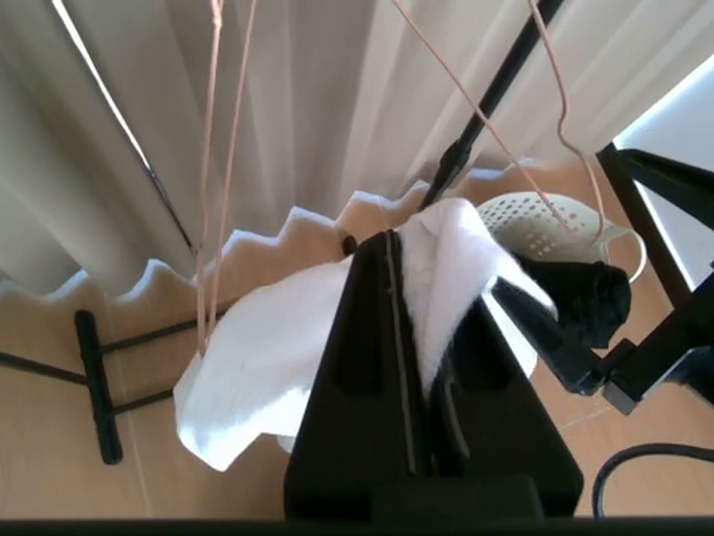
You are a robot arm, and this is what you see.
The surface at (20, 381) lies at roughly four feet from the camera.
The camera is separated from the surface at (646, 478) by four feet.
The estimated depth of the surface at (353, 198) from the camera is five feet.
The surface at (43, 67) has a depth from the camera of two feet.
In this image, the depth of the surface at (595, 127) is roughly four feet.
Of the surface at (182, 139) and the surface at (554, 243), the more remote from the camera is the surface at (554, 243).
